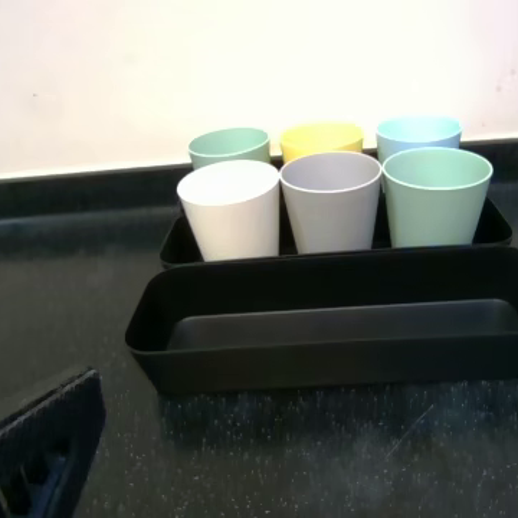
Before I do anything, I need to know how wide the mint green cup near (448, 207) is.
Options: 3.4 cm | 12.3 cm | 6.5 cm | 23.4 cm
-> 6.5 cm
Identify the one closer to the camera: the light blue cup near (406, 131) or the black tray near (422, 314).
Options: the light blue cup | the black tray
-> the black tray
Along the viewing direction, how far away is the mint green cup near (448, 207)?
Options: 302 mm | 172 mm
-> 302 mm
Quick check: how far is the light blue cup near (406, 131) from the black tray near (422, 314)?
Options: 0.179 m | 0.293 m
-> 0.179 m
